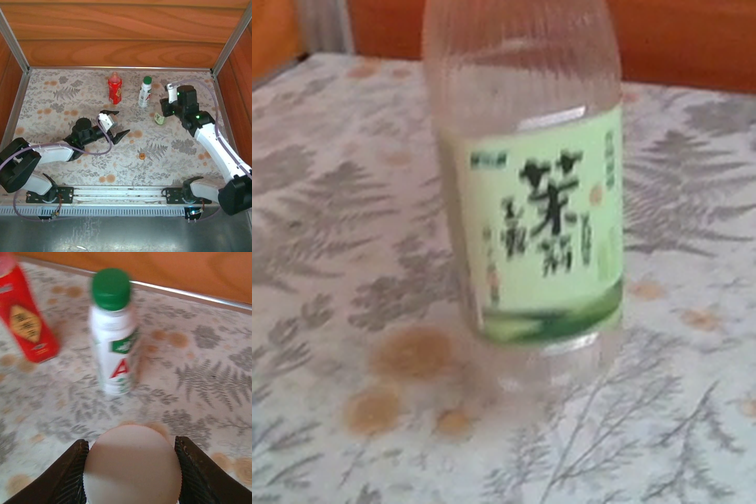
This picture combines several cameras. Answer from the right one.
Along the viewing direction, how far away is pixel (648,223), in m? 0.485 meters
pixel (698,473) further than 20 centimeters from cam yep
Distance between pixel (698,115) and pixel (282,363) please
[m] 0.356 meters
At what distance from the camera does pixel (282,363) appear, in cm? 40.0 centimeters
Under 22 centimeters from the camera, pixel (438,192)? nope
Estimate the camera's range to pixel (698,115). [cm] 60.0 centimeters
